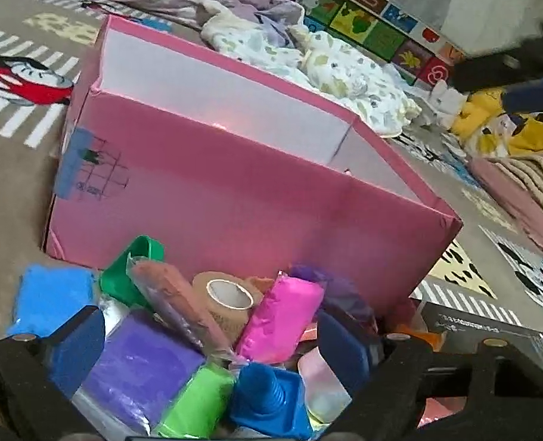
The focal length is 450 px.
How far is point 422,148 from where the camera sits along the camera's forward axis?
1.26 metres

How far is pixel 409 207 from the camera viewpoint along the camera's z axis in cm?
28.9

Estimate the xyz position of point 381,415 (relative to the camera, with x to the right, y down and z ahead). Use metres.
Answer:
(0.020, 0.033, 0.070)

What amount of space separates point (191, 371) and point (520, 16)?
2400 mm

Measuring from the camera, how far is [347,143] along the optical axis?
1.559 feet

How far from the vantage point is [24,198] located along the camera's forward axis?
0.26m

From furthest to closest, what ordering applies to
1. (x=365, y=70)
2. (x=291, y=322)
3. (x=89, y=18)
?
(x=365, y=70)
(x=89, y=18)
(x=291, y=322)

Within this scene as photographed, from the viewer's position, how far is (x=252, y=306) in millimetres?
248

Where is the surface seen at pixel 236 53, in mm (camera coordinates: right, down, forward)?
(-72, -378, 965)

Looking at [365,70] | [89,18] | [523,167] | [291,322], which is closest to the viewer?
[291,322]

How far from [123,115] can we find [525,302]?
655 mm

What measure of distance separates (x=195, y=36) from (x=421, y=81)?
4.239 feet

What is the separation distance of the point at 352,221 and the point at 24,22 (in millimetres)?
598

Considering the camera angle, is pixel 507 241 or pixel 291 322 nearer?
pixel 291 322

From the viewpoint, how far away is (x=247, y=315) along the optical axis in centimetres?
23.5

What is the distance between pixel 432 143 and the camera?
4.793ft

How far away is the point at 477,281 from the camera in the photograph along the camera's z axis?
0.57m

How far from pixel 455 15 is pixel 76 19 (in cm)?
175.9

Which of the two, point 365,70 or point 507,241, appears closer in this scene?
point 507,241

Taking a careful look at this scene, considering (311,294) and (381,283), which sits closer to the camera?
(311,294)

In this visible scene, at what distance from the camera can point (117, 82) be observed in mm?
376

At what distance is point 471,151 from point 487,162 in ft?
1.25

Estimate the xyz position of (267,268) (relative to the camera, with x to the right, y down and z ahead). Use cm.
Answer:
(-0.2, 3.0, 28.0)
